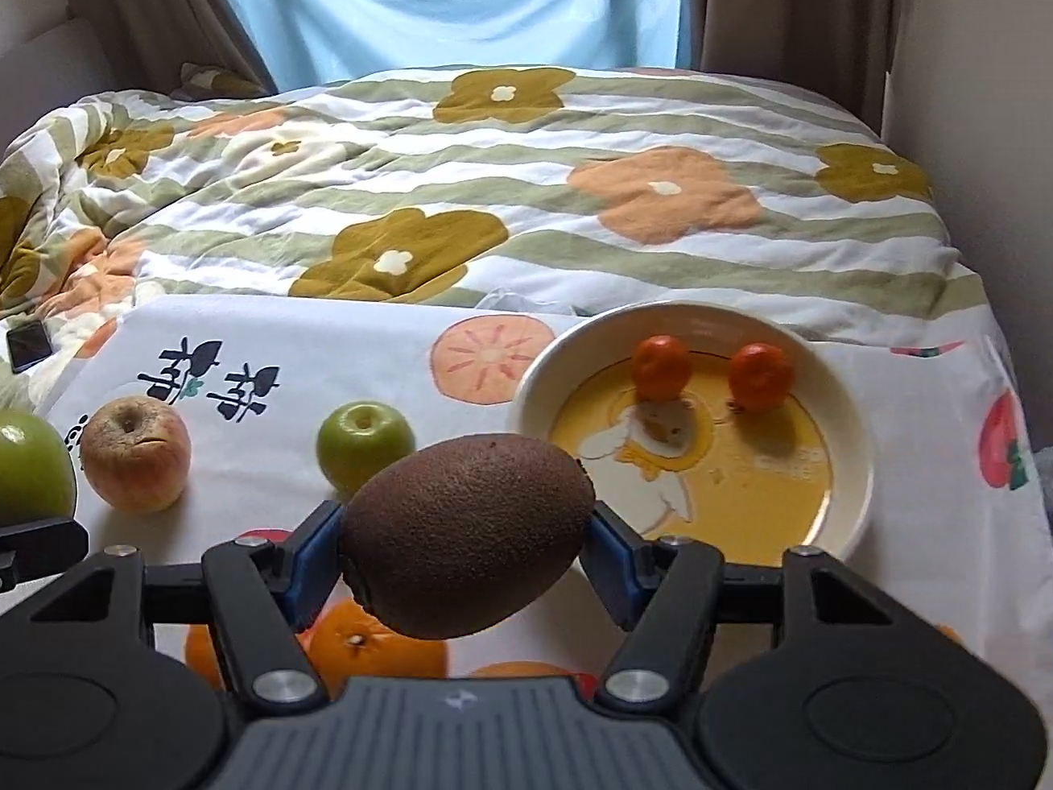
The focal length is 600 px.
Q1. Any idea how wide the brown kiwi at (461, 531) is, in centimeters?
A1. ~4.1 centimeters

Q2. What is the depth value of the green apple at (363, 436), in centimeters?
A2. ~30.5 centimeters

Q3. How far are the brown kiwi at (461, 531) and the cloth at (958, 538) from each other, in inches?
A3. ~12.5 inches

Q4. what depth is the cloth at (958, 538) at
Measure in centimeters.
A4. ~24.3 centimeters

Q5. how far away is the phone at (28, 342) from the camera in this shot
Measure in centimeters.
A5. ~82.8 centimeters

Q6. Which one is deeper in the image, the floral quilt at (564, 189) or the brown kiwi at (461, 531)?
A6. the floral quilt

